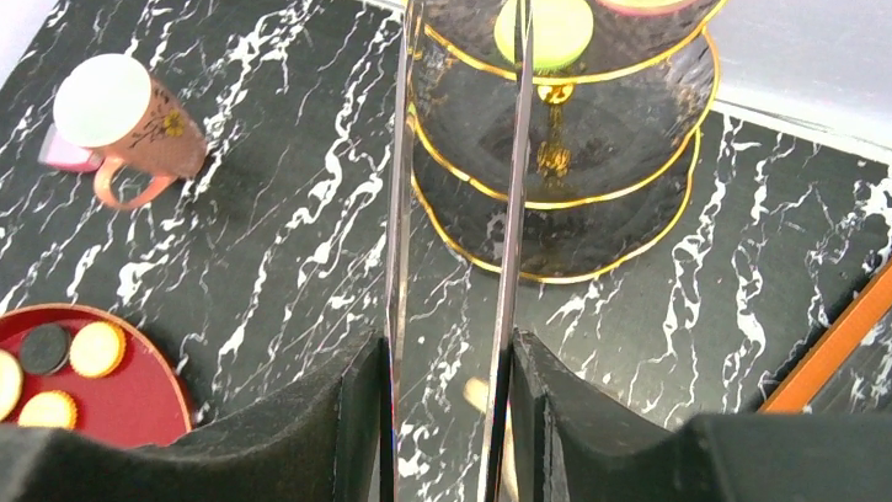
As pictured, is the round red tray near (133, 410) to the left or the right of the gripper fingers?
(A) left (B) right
A
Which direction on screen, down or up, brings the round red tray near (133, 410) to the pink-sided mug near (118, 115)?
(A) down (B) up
B
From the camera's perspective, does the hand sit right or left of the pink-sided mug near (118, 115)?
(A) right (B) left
A
